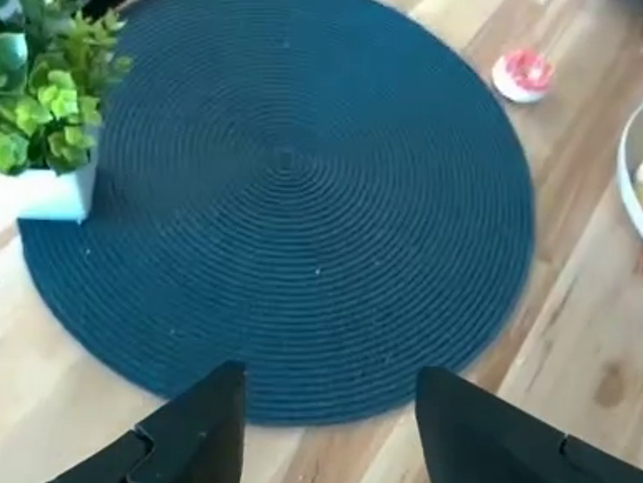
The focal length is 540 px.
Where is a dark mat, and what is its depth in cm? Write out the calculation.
Location: (290, 177)
Endpoints: (107, 110), (500, 326)
Size in the image = sqrt((500 - 107)^2 + (326 - 110)^2) = 448 px
Actual size ≈ 31.9 cm
Depth = focal length * actual size / size in the image = 540 * 31.9 / 448 = 38.5 cm
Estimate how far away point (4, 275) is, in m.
0.33
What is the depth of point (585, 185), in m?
0.43
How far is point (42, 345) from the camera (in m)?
0.32
